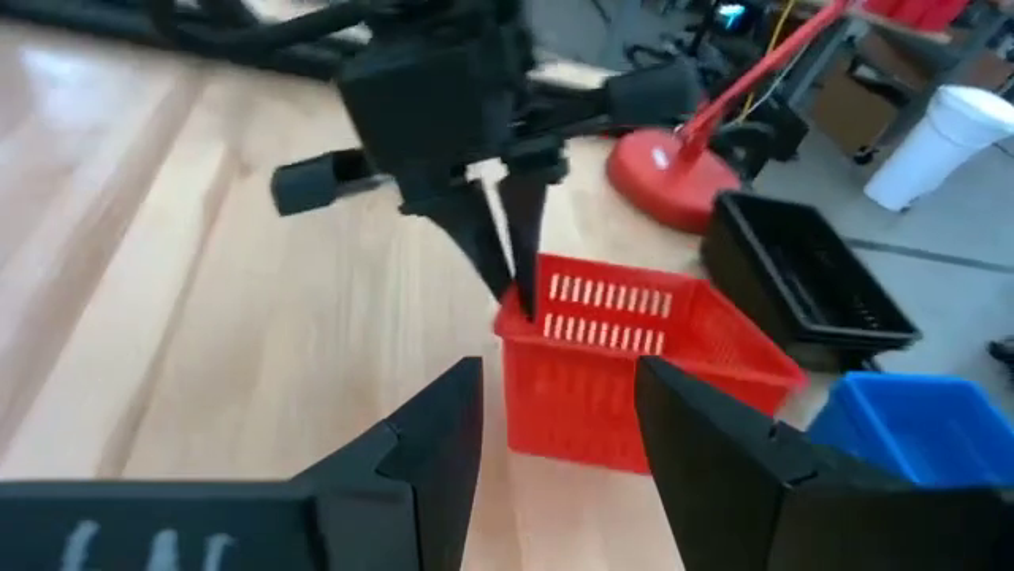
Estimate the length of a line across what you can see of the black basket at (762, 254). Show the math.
Actual size ≈ 16.6 cm
Edges: (722, 195), (863, 362)
Apparent size = √((863 - 722)² + (362 - 195)²) = 219 px
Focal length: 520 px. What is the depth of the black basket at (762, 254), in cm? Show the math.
Distance = focal length × actual size / apparent size = 520 × 16.6 / 219 = 39.4 cm
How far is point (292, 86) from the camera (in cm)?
48.0
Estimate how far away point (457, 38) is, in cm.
15.0
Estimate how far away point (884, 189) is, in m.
2.75
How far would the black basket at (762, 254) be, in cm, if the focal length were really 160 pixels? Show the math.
Distance = focal length × actual size / apparent size = 160 × 16.6 / 219 = 12.1 cm
